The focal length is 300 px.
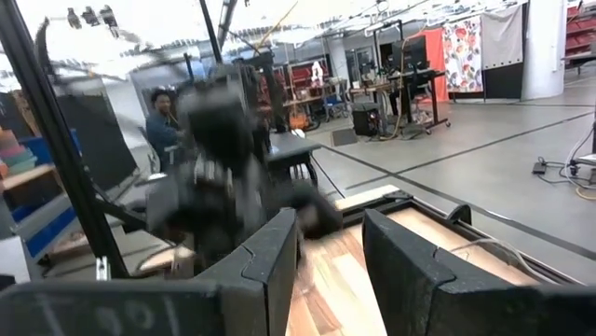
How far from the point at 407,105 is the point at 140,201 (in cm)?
525.0

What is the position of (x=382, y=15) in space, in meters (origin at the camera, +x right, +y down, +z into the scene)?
(1.619, -3.204, 6.134)

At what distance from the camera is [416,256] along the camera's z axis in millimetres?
68

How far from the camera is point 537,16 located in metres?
5.39

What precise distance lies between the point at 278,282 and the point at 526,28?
734.3 cm

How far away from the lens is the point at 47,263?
3299 mm

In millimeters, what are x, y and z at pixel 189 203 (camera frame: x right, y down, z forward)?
(-89, 25, 234)

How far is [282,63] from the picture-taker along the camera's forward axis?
626.2 centimetres

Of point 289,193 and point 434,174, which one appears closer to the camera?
point 289,193

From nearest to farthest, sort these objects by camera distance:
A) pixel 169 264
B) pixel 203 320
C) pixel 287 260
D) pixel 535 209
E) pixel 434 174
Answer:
1. pixel 203 320
2. pixel 287 260
3. pixel 169 264
4. pixel 535 209
5. pixel 434 174

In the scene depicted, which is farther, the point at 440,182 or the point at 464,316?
the point at 440,182

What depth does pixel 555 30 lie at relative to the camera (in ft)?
17.51

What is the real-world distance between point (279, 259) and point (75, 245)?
4407 millimetres

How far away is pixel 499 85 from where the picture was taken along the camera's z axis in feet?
19.78

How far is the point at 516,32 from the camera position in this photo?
18.389 feet

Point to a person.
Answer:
(167, 121)

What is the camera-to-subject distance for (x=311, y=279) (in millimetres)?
629

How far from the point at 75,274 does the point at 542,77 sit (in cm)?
784.6
